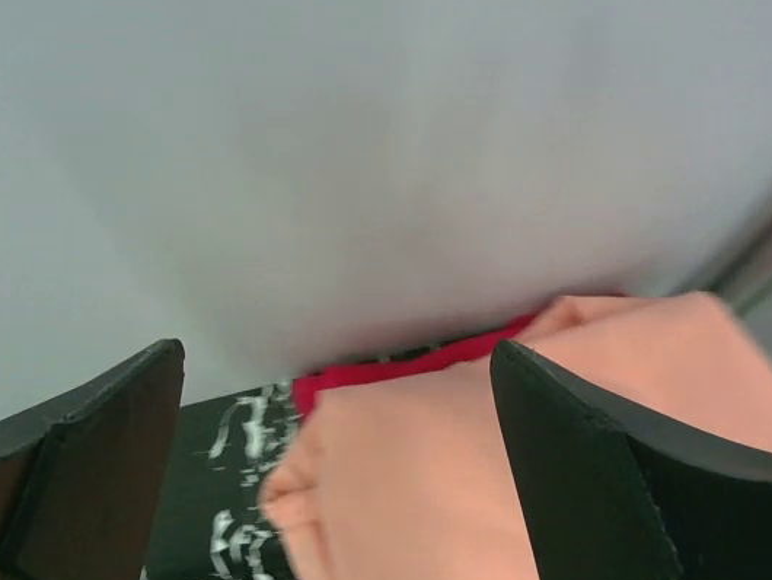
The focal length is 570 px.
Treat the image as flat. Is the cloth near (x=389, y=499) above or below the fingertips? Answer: below
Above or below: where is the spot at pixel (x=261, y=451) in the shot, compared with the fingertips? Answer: below
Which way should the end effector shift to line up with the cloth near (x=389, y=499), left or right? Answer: right
